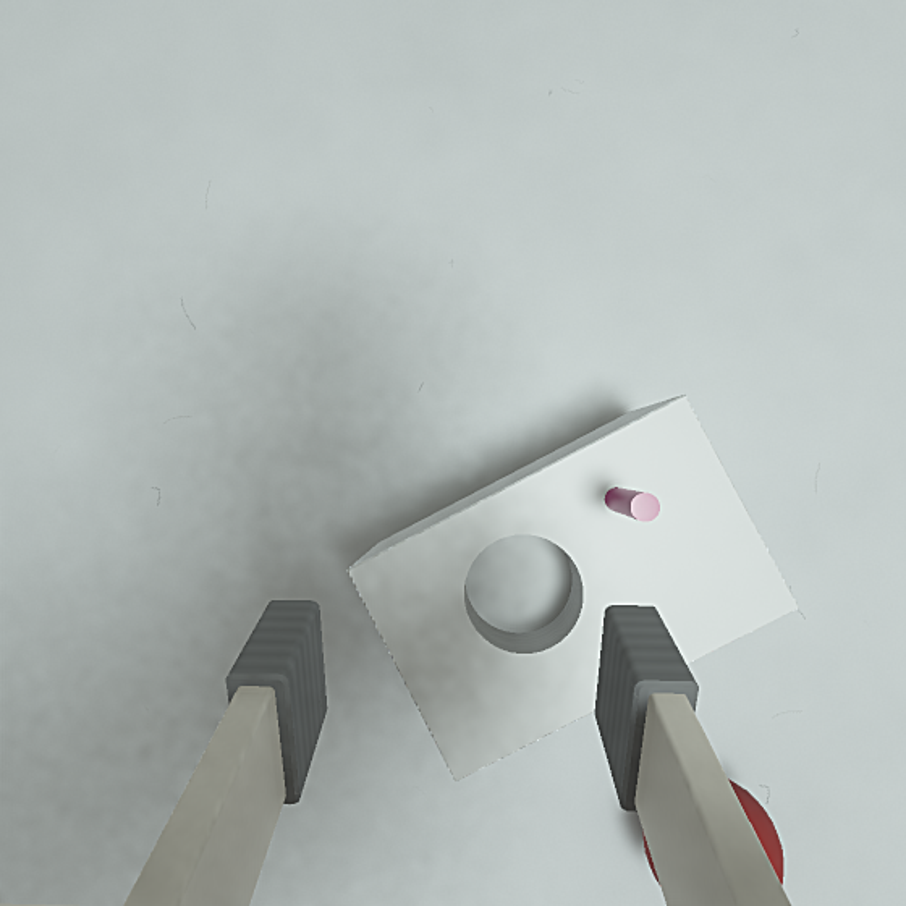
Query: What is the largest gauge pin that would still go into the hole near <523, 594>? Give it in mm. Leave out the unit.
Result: 33
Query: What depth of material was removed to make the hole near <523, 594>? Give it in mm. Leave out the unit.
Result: 20
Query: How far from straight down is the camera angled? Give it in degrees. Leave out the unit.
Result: 2
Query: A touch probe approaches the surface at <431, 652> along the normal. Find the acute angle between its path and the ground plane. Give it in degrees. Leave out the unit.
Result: 90
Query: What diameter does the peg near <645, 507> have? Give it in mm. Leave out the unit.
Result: 7
